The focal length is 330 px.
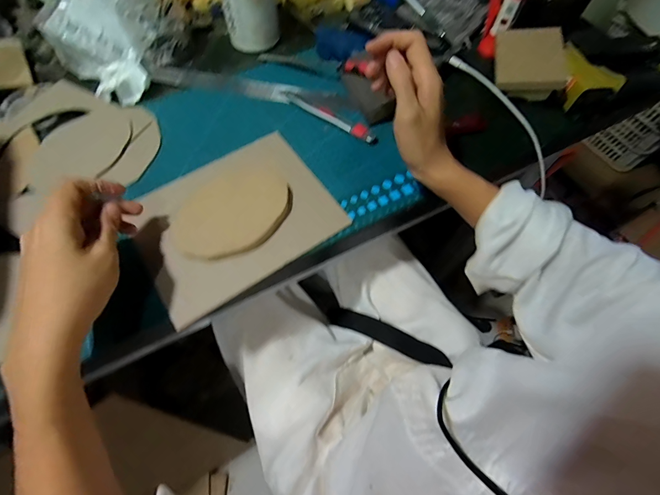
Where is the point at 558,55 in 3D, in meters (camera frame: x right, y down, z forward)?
(0.295, -0.249, 0.431)

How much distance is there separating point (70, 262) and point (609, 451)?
36.4 cm

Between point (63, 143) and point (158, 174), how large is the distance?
0.131 meters

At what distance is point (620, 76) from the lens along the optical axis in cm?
43.8

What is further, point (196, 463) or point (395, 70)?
point (196, 463)

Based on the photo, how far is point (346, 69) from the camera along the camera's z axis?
42.5cm

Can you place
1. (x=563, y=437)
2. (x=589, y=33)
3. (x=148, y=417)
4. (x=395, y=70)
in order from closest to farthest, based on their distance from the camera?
(x=563, y=437)
(x=395, y=70)
(x=589, y=33)
(x=148, y=417)

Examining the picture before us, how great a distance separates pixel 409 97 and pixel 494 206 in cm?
13.5

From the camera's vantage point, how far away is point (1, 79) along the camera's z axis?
43.5cm

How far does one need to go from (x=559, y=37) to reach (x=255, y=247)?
1.566 ft

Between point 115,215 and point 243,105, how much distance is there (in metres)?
0.227

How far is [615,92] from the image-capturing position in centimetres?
42.1

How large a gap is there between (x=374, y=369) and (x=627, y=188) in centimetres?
139.7

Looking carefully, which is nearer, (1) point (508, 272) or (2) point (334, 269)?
(1) point (508, 272)

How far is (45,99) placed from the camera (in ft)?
1.419

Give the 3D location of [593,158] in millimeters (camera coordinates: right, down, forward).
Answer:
(1004, -340, 1270)

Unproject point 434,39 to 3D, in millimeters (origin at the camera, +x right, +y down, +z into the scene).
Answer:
(143, -285, 456)

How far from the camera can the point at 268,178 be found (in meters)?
0.382

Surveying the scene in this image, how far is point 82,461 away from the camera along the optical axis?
0.751 ft

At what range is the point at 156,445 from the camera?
79.2cm

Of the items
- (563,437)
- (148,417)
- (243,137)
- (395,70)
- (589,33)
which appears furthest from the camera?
(148,417)

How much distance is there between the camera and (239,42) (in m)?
0.482

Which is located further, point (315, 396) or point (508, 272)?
point (315, 396)
